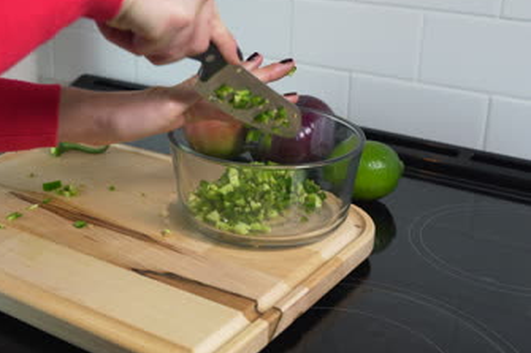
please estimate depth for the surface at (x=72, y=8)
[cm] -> About 88cm.
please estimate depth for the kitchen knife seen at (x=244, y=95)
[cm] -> About 114cm.
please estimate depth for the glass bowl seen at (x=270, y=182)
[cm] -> About 115cm.
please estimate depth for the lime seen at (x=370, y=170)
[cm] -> About 124cm.
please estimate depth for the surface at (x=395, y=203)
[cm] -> About 128cm.
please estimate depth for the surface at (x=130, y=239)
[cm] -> About 117cm.
